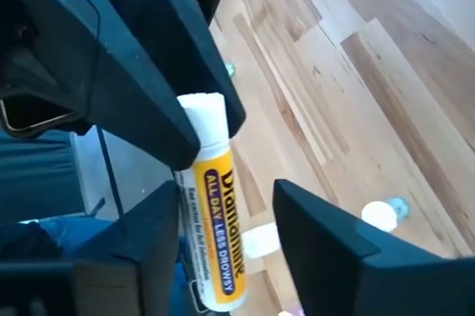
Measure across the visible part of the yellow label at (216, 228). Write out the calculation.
Actual size ≈ 1.1 cm
Edge pixels: (204, 230), (238, 225)
Size in pixels = √((238 - 204)² + (230 - 225)²) = 34 px
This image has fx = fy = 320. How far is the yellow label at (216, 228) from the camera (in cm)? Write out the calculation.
Depth = focal length · actual size / size in pixels = 320 · 1.1 / 34 = 10.4 cm
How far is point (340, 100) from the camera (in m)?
0.362
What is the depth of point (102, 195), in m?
2.276
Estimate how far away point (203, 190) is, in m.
0.096
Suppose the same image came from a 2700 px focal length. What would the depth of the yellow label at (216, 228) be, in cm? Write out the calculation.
Depth = focal length · actual size / size in pixels = 2700 · 1.1 / 34 = 87.4 cm
